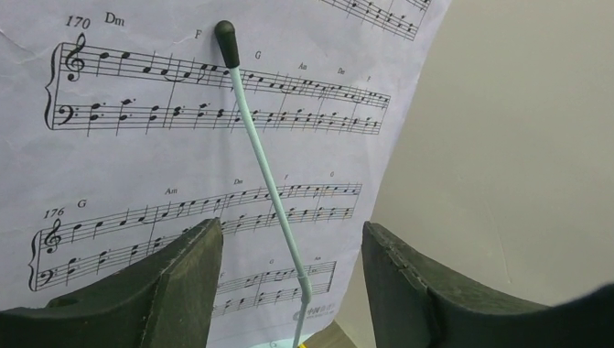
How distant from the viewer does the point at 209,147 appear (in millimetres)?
136

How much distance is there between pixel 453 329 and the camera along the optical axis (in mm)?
63

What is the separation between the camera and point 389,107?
0.690ft

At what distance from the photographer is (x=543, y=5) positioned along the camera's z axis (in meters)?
0.49

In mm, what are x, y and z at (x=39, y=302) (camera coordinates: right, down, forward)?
(-80, 38, 114)

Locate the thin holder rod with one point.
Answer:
[262,145]

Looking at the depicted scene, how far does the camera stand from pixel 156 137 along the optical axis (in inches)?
4.67

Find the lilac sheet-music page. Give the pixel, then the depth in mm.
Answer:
(138, 145), 115 mm

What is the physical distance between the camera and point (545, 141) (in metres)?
0.52

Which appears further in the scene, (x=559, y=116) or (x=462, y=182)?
(x=462, y=182)

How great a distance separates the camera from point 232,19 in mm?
118

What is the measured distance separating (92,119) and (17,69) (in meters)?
0.02

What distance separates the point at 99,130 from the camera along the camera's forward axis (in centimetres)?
10.4

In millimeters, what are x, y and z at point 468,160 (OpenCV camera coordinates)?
(238, -20, 589)

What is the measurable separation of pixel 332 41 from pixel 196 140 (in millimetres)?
68

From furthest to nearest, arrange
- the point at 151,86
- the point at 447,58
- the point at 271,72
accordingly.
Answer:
the point at 447,58 > the point at 271,72 > the point at 151,86

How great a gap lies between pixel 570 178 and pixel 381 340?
50.0cm

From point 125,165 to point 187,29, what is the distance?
0.04 metres
